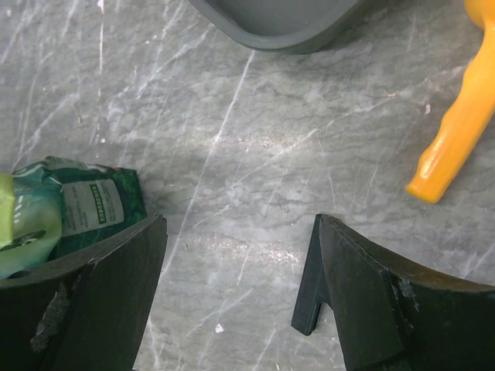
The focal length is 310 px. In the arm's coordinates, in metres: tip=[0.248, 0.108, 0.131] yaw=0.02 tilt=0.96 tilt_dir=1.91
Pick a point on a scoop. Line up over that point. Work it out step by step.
Scoop: pixel (466, 119)
Spot straight below the gripper: (307, 207)
Offset right in the image ≈ 0.110 m
Offset up in the image ≈ 0.059 m
Image right, in the arm's axes = (cos(yaw), sin(yaw)) = (cos(0.02), sin(0.02)) = (1.000, 0.020)
Image up, in the arm's axes = (-sin(yaw), cos(yaw)) = (-0.020, 1.000)
Move = offset right × image right + offset up × image up = 0.110 × (1.000, 0.020) + 0.059 × (-0.020, 1.000) = (0.109, 0.061) m
New position = tip + move = (0.248, 0.108) + (0.109, 0.061) = (0.357, 0.169) m
Distance to move = √(0.109² + 0.061²) = 0.125 m
Already lined up (within 0.02 m)? 0.125 ≥ 0.02, so no
